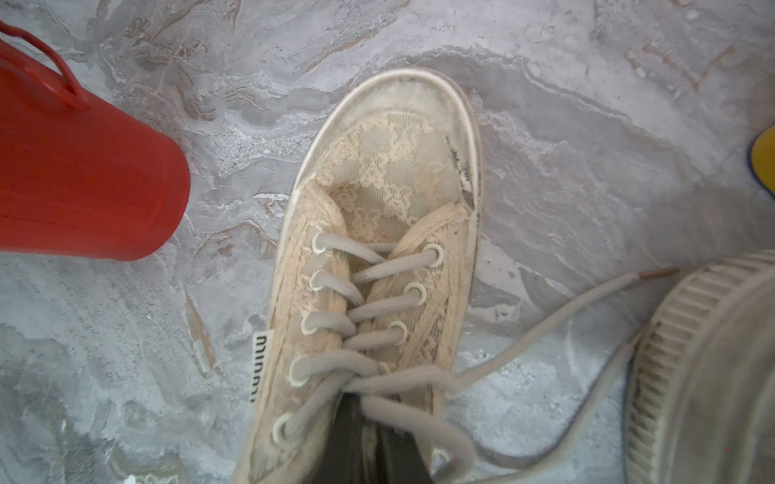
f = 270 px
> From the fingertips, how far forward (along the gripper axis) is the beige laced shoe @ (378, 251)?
31 mm in the pointing direction.
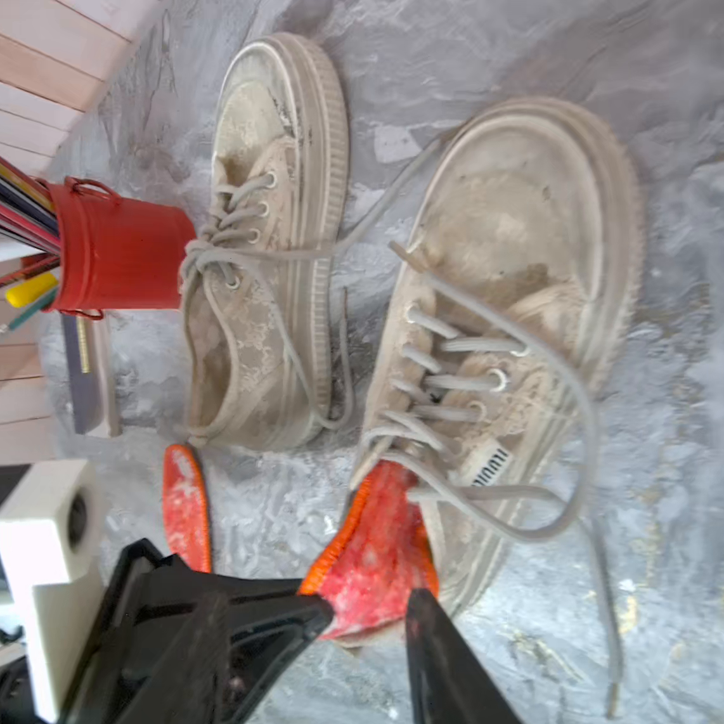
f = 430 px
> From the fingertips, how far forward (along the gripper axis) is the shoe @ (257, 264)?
175 mm in the pointing direction.
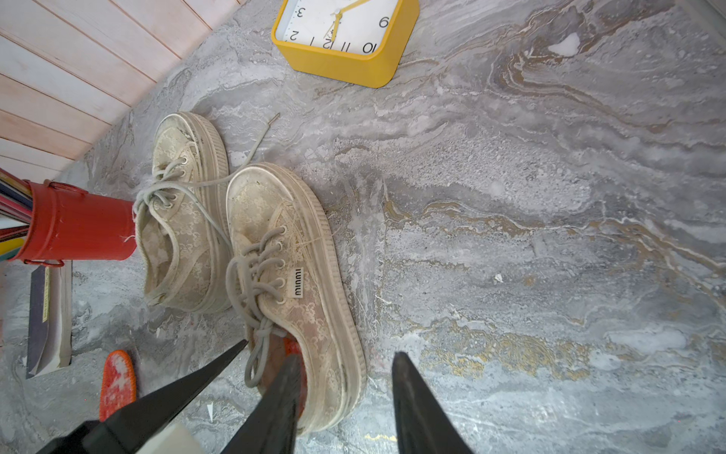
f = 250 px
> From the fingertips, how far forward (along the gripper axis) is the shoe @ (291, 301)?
107 mm in the pointing direction.
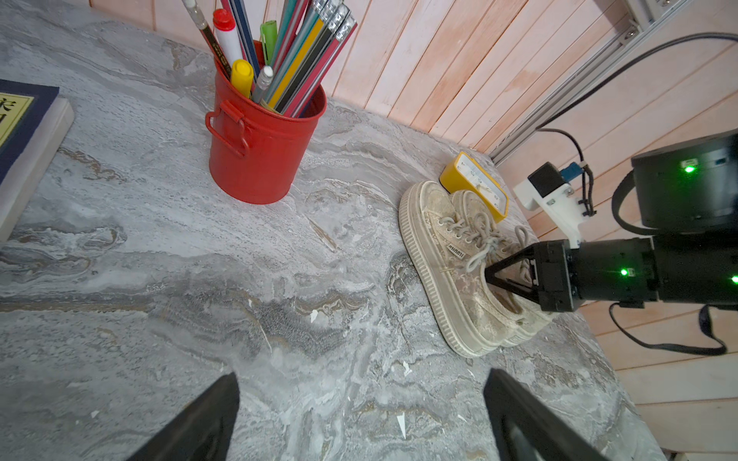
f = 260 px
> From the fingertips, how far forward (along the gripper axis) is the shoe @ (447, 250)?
248 mm in the pointing direction.
